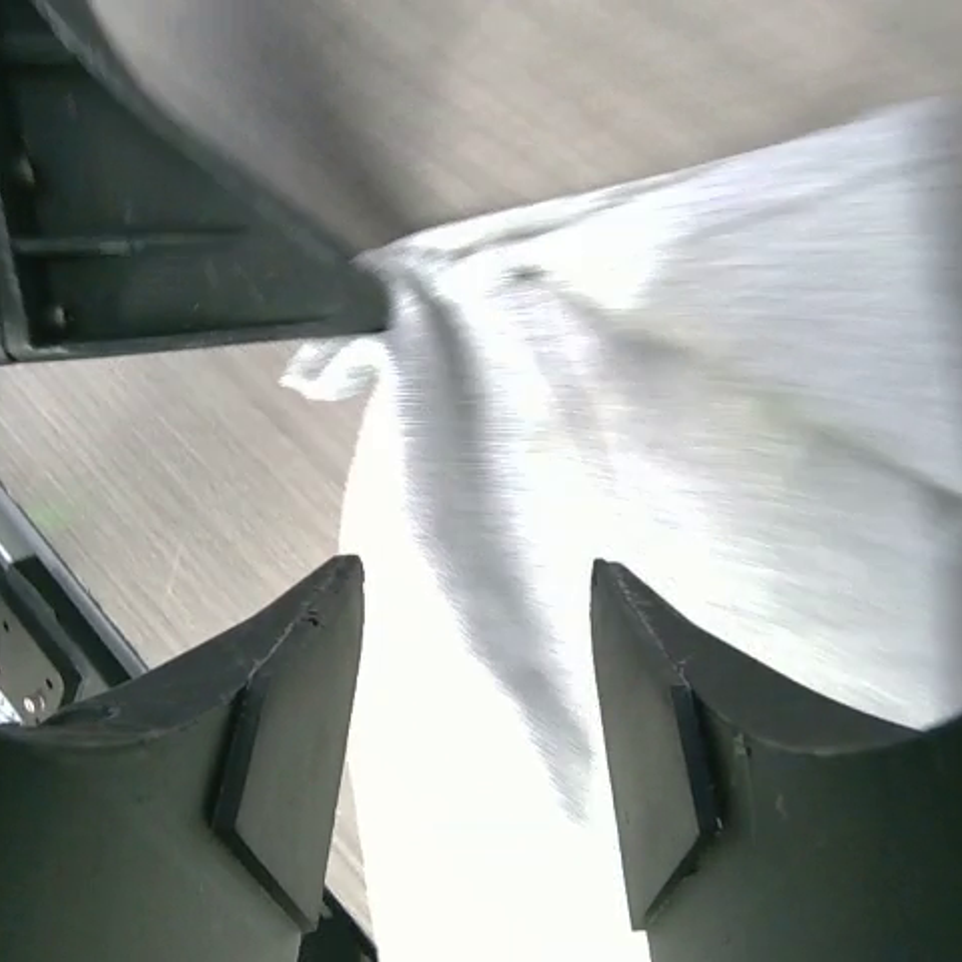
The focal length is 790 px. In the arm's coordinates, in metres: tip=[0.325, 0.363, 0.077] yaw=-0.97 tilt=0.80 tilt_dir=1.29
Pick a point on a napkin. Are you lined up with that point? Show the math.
Napkin: at (706, 341)
Spot straight below the gripper: (607, 496)
Gap right in the image ≈ 0.023 m
Gap up in the image ≈ 0.040 m
Image right, in the arm's axes = (cos(yaw), sin(yaw)) = (cos(-0.97), sin(-0.97)) = (0.565, -0.825)
Image up, in the arm's axes = (-sin(yaw), cos(yaw)) = (0.825, 0.565)
Move = gap right · image right + gap up · image up = 0.023 · (0.565, -0.825) + 0.040 · (0.825, 0.565) = (0.046, 0.004) m
New position = tip + move = (0.325, 0.363) + (0.046, 0.004) = (0.371, 0.367) m
Length of the move = √(0.046² + 0.004²) = 0.046 m
Lined up (within 0.02 m)? 0.046 ≥ 0.02, so no
